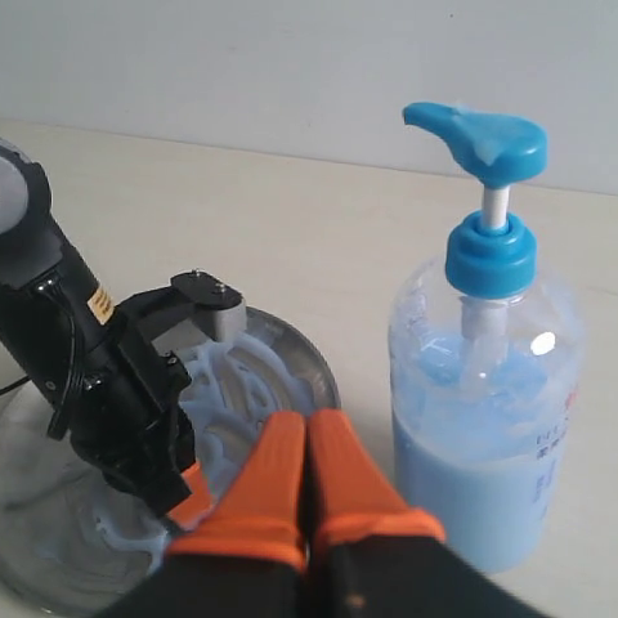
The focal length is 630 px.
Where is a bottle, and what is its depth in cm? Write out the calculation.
Position in the image: (484, 328)
Edges: (389, 333), (583, 346)
Apparent size = √((583 − 389)² + (346 − 333)²) = 194 px
Physical size ≈ 8.2 cm
Depth = focal length × physical size / apparent size = 630 × 8.2 / 194 = 26.6 cm
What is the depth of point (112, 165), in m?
0.764
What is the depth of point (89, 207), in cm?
70.1
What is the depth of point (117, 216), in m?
0.682
